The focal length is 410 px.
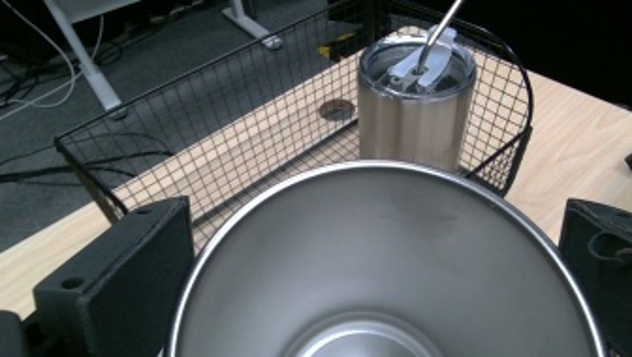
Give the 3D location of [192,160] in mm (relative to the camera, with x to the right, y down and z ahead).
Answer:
(-151, -22, 516)

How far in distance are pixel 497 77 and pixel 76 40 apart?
176.5 centimetres

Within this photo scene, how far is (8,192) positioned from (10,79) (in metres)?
0.786

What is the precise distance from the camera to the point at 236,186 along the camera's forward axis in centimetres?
47.9

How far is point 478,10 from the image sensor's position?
99.8cm

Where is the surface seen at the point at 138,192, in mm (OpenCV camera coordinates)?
(-206, 17, 487)

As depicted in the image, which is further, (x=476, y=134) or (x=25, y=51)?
(x=25, y=51)

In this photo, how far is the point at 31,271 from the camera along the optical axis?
427mm

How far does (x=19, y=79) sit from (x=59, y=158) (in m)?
0.666

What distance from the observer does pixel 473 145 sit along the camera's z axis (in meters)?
0.484

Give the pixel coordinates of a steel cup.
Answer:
(384,299)

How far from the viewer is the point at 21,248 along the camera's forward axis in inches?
17.70

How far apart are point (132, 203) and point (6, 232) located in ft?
3.745

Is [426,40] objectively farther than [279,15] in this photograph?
No

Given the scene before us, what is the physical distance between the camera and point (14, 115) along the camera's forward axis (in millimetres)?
1771

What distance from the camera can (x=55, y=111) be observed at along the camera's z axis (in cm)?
176.2

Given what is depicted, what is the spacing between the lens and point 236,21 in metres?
2.136

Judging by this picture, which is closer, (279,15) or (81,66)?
(81,66)
